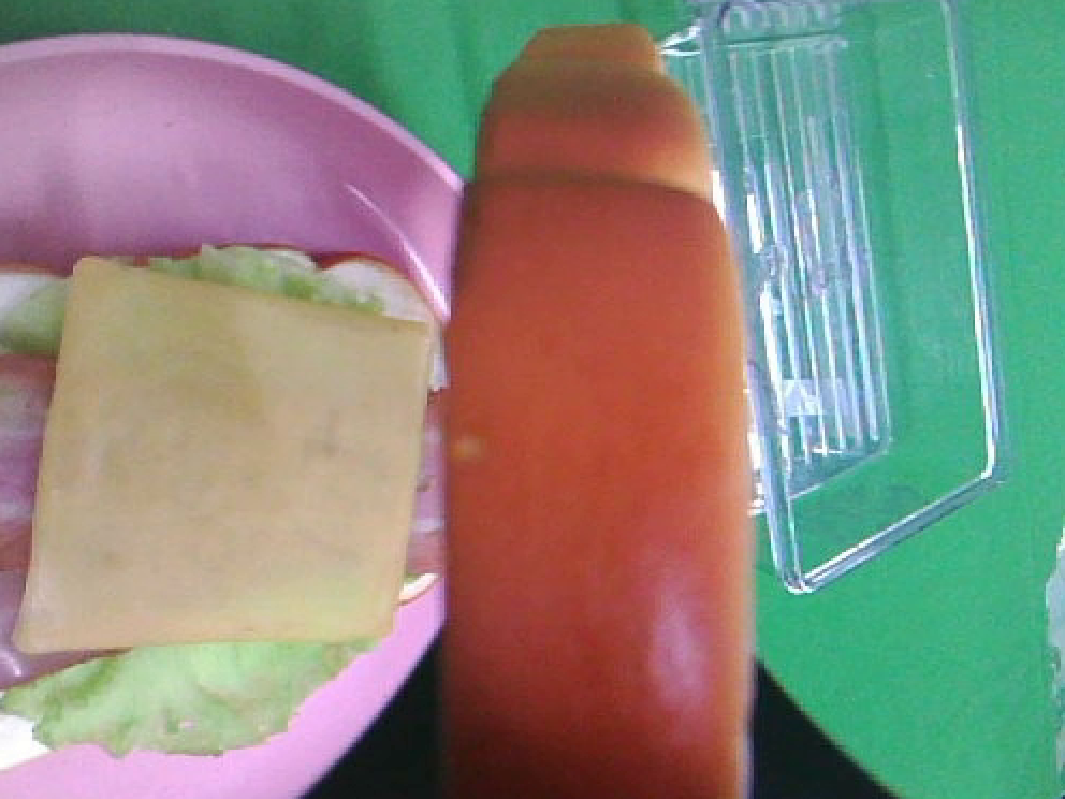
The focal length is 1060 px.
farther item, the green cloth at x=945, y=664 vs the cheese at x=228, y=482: the green cloth
